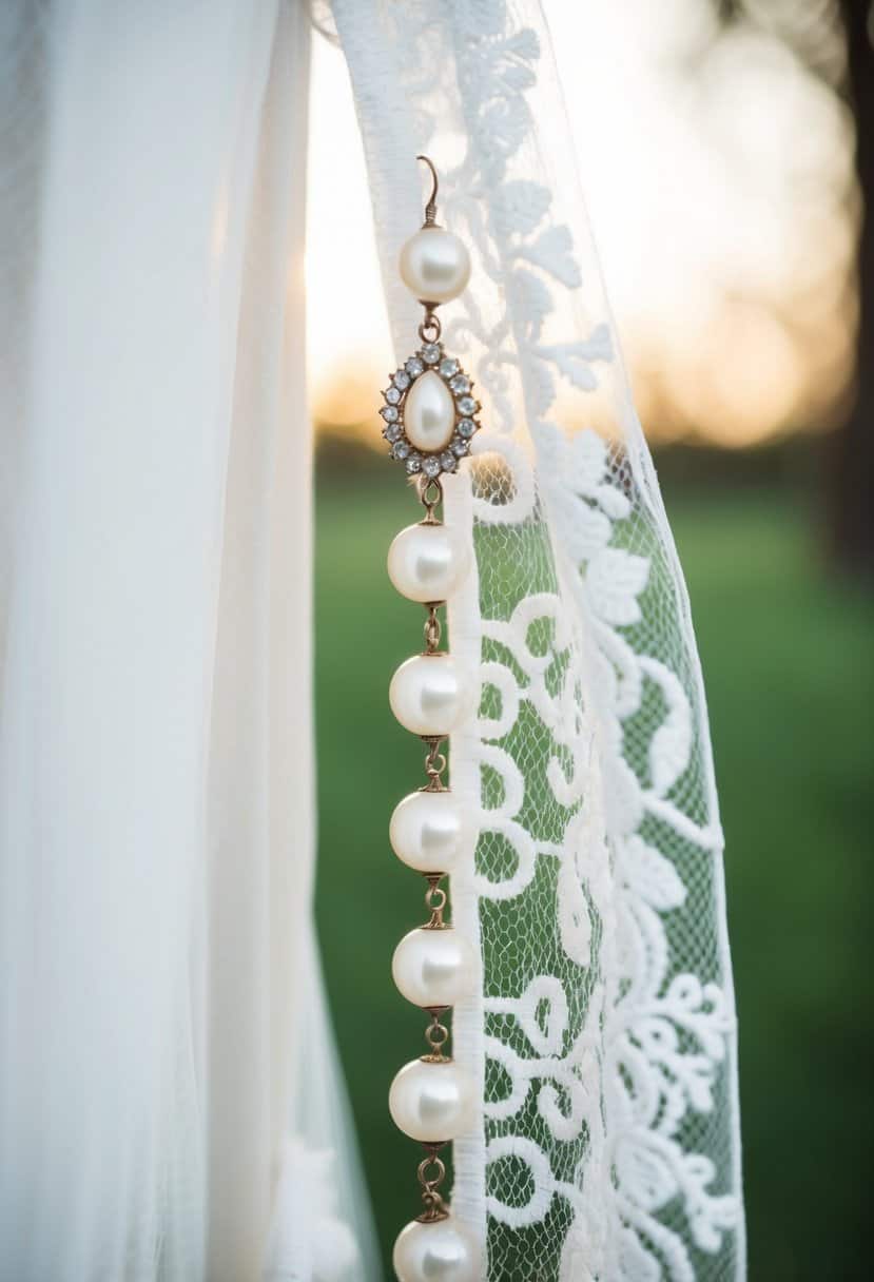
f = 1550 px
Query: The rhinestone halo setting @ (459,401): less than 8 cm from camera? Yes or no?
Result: no
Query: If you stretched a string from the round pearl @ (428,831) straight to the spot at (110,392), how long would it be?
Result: 6.6 cm
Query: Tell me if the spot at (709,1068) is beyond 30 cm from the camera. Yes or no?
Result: no
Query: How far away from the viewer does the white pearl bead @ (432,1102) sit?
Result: 18.8 cm
